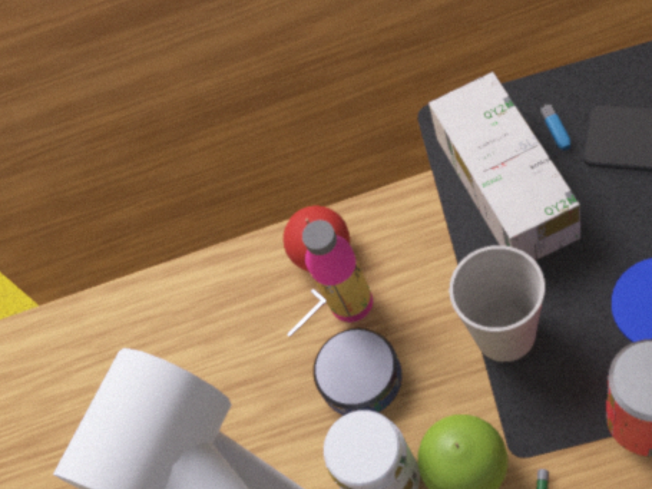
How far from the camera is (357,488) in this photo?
2.816 ft

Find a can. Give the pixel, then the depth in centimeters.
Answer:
[357, 372], 97.6 centimeters

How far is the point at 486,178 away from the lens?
100.2 cm

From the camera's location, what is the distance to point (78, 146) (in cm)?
143.1

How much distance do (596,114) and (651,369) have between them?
348 mm

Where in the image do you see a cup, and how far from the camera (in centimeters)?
(499, 300), 99.3 centimeters

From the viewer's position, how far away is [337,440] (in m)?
0.871

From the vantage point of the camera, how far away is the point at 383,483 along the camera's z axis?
2.825ft

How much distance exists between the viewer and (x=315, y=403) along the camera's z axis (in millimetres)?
1008

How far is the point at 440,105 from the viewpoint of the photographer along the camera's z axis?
41.57 inches

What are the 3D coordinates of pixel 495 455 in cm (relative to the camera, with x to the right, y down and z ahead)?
(14.9, 18.6, 87.7)

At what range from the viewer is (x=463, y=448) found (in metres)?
0.874

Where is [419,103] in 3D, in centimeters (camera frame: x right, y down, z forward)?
(14.2, -21.3, 153.8)
